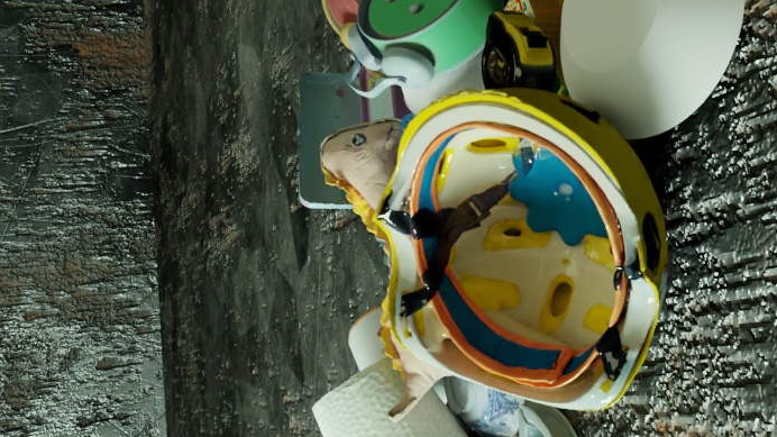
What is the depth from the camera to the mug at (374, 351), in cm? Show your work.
Edge pixels: (367, 311), (444, 404)
Physical span across the view ≈ 13.0 cm
Span in the image = √((444 - 367)² + (404 - 311)²) = 121 px
Focal length ≈ 1030 px
Depth = focal length · physical span / span in the image = 1030 · 13.0 / 121 = 110.7 cm
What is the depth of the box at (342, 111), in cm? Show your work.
Edge pixels: (349, 70), (349, 209)
Physical span across the view ≈ 15.3 cm
Span in the image = 209 - 70 = 139 px
Depth = focal length · physical span / span in the image = 1030 · 15.3 / 139 = 113.4 cm
